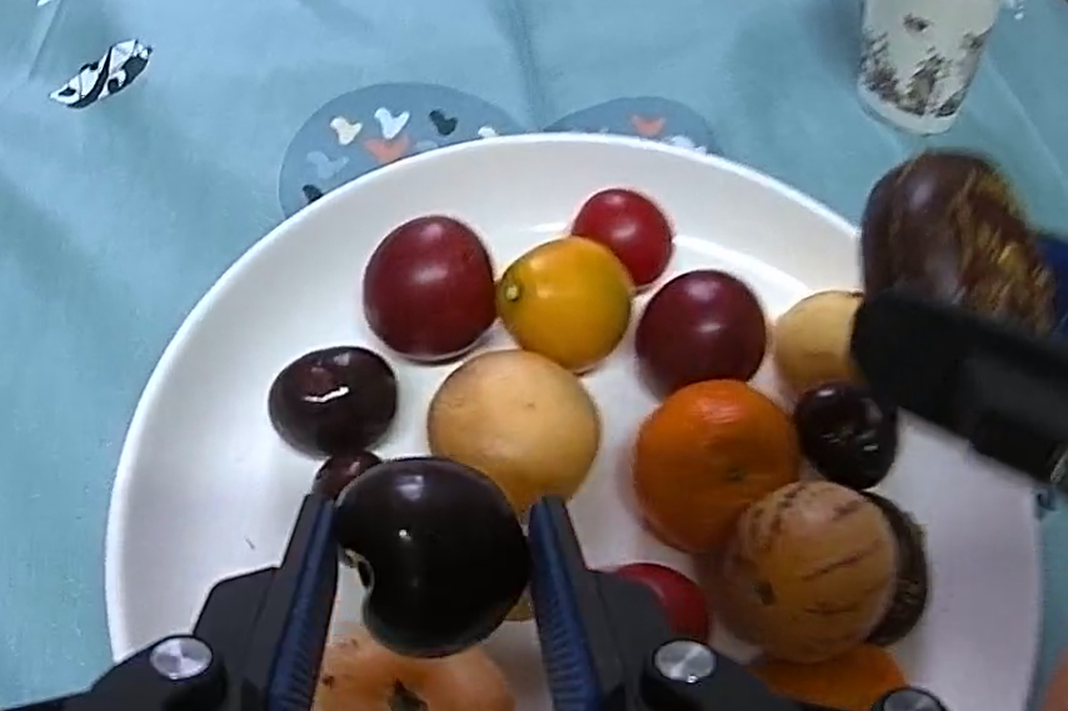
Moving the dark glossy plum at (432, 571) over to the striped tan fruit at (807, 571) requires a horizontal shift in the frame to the right.
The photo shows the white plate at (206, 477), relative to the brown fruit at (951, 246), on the left.
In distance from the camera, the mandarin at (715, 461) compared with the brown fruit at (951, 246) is farther.
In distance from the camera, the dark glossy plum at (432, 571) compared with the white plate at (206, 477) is closer.
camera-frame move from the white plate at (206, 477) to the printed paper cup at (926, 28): 26.8cm right, 16.5cm up and 6.0cm forward
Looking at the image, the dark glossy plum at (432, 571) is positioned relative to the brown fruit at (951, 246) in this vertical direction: down.
